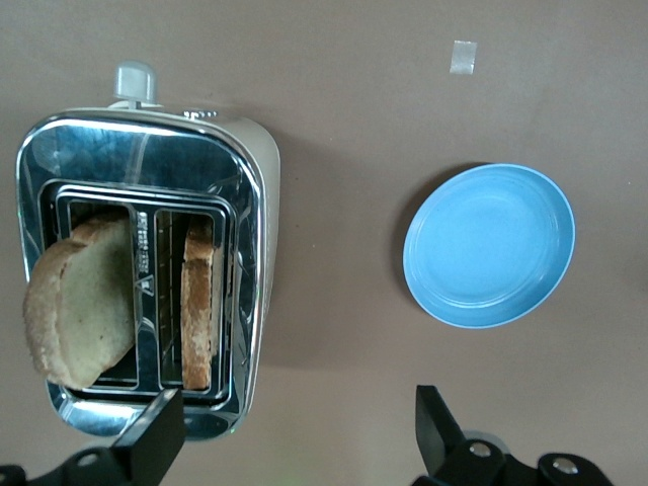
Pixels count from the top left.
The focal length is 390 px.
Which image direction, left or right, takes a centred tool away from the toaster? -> right
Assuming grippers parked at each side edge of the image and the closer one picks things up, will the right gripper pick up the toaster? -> no
